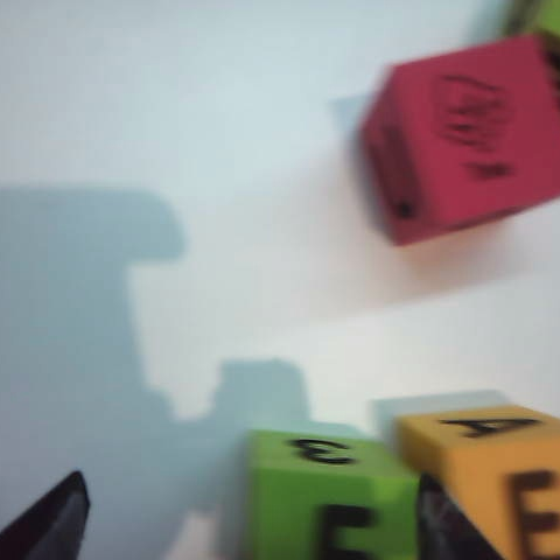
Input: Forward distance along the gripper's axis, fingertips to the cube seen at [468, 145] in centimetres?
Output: 10 cm
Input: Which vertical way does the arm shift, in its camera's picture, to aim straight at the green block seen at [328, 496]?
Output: Down
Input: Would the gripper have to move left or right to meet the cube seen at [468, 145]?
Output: Right
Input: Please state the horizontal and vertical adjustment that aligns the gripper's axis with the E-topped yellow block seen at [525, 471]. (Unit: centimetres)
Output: Right: 8 cm, then down: 5 cm
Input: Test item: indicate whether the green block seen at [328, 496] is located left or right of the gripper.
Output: Right
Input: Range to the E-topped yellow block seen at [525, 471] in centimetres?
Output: 16 cm
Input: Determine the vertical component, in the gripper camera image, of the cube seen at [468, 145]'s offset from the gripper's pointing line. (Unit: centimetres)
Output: Up: 4 cm
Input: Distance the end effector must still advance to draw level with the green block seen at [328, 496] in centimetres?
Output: 4 cm
